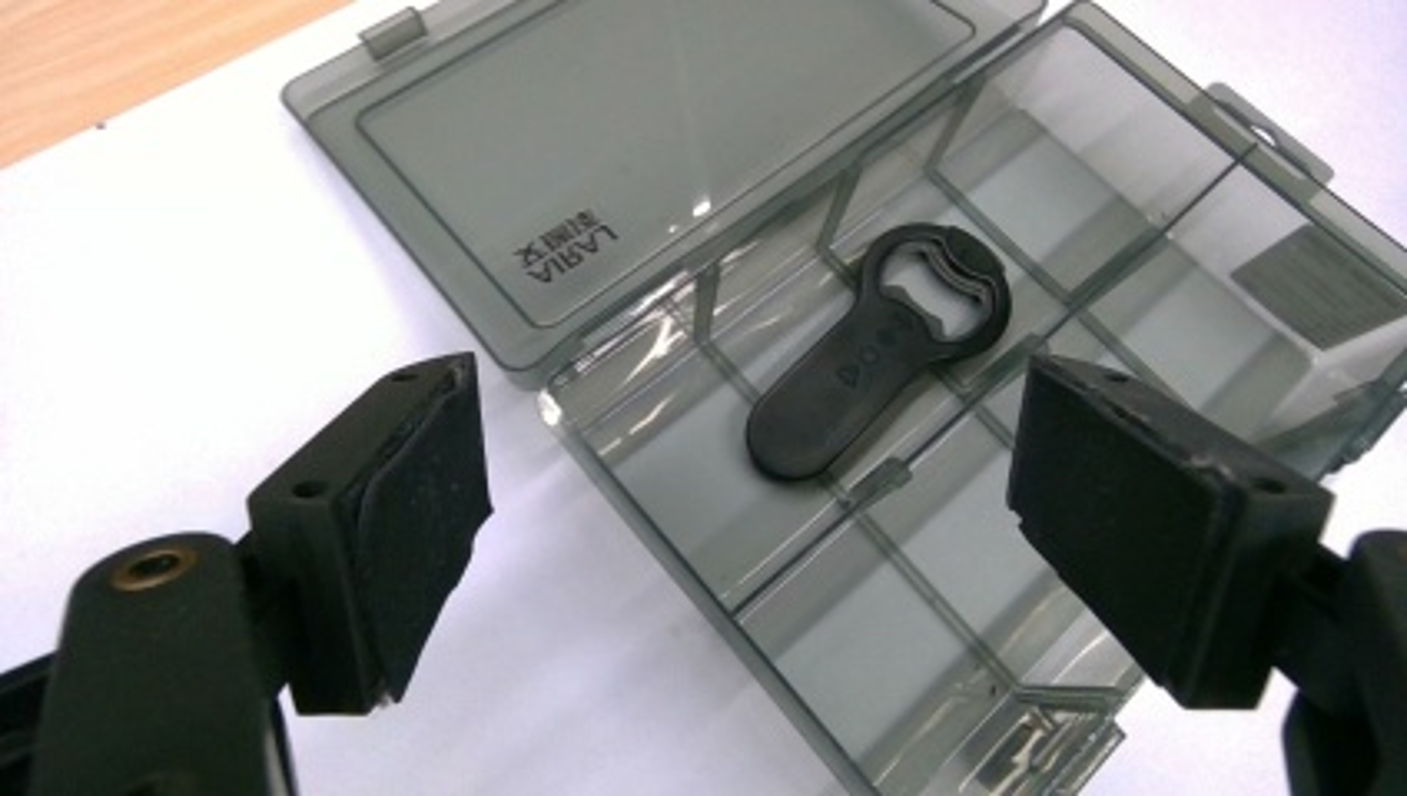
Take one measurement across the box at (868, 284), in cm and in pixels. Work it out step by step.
Real size ≈ 19.9 cm
Edge pixels: (611, 496), (1149, 53)
Size in the image = √((1149 − 611)² + (496 − 53)²) = 697 px
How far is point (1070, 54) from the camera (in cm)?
21.9
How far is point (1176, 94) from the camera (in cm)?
20.6
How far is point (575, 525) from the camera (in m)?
0.19
